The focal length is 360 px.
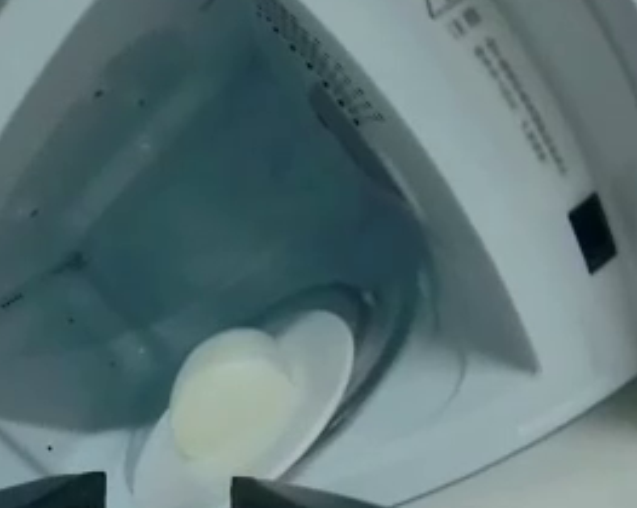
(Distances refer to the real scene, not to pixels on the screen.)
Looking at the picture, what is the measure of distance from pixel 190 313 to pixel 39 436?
21.4 centimetres

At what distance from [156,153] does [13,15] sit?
25.6 centimetres

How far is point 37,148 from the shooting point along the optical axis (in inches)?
4.38

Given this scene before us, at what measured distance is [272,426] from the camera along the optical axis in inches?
6.43

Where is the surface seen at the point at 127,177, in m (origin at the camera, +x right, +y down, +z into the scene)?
(-0.180, -0.080, 0.323)

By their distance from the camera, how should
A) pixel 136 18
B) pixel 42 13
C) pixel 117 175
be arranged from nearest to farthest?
pixel 42 13
pixel 136 18
pixel 117 175

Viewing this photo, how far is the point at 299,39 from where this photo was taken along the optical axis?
124mm

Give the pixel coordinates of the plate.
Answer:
(313, 373)

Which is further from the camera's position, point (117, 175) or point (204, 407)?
point (117, 175)

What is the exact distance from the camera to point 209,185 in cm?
34.8

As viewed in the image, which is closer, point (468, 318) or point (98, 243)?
point (468, 318)

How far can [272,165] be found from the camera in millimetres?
346

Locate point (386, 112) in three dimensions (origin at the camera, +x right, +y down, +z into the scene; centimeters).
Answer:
(2.0, -3.8, 10.4)

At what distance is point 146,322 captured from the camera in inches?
15.09

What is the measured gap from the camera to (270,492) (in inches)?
3.21

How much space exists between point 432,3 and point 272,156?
0.874 ft

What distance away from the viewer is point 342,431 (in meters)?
0.153

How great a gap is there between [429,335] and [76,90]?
17.6 cm
